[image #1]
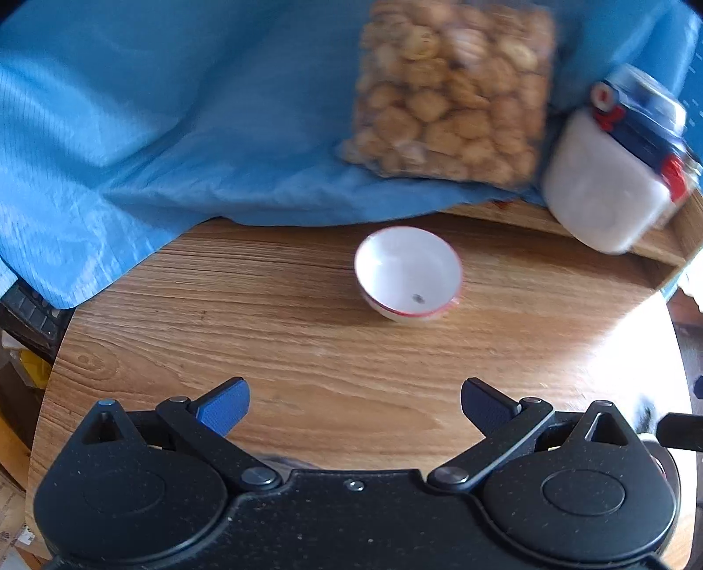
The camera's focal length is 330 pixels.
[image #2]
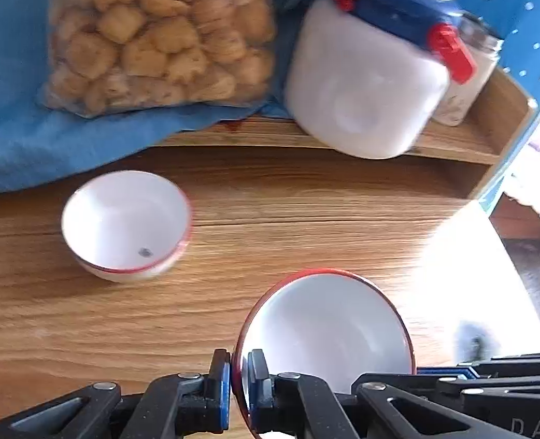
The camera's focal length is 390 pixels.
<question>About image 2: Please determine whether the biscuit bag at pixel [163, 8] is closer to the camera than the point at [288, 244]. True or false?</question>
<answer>True</answer>
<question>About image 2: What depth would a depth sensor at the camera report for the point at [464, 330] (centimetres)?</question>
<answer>Around 28.2 centimeters.</answer>
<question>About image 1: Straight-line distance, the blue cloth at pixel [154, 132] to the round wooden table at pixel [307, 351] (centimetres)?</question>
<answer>Estimated: 25.2 centimeters.</answer>
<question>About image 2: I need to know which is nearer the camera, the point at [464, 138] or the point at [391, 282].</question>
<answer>The nearer one is the point at [391, 282].</answer>
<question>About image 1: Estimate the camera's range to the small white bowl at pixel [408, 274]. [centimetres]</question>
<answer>The depth is 27.6 centimeters.</answer>
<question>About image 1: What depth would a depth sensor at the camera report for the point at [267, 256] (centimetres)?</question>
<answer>Approximately 29.9 centimeters.</answer>
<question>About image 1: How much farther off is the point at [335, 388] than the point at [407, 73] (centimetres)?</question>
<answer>It's 6.2 centimeters deeper.</answer>
